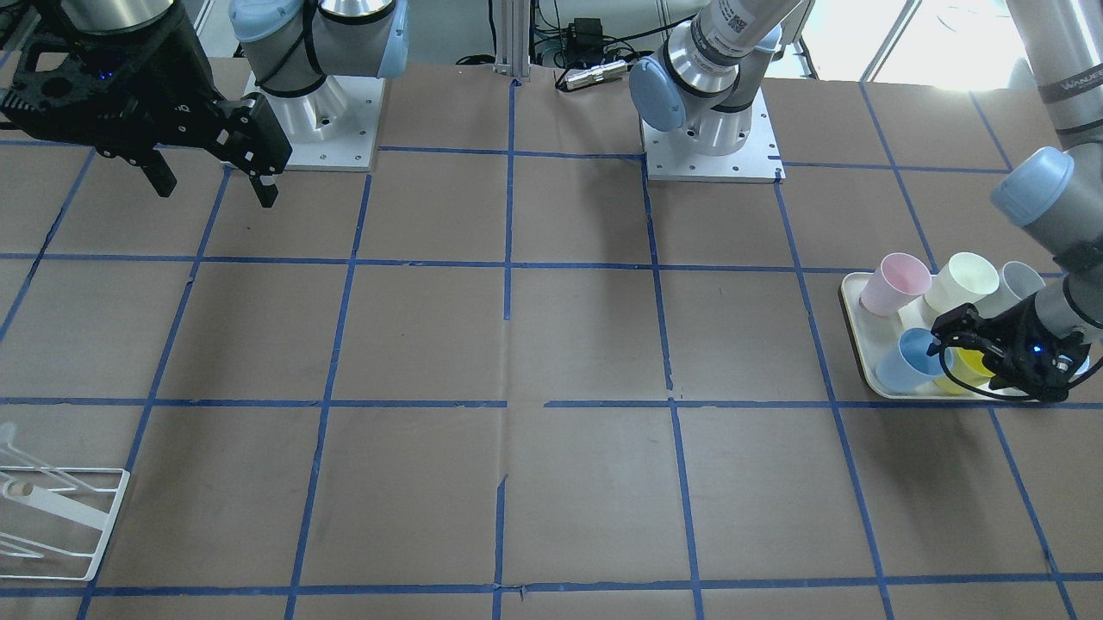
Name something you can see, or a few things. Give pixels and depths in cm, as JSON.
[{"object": "white wire cup rack", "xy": [75, 511], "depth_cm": 69.1}, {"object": "pink plastic cup", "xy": [899, 277], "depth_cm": 93.7}, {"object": "silver cylindrical connector", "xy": [594, 74], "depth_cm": 117.9}]
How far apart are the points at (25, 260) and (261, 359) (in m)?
0.423
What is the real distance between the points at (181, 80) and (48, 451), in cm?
64.4
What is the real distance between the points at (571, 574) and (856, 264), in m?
0.680
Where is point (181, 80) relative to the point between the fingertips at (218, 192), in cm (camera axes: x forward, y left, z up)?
-11.7, -3.9, 5.4
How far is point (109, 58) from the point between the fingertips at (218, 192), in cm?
15.9
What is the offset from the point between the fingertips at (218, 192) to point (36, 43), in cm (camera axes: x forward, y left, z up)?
-16.3, 2.1, 5.9
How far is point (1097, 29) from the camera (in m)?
0.602
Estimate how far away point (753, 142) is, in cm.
110.7
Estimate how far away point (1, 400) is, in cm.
81.3
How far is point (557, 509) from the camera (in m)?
0.781
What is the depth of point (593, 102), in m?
1.152
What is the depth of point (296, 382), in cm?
85.4
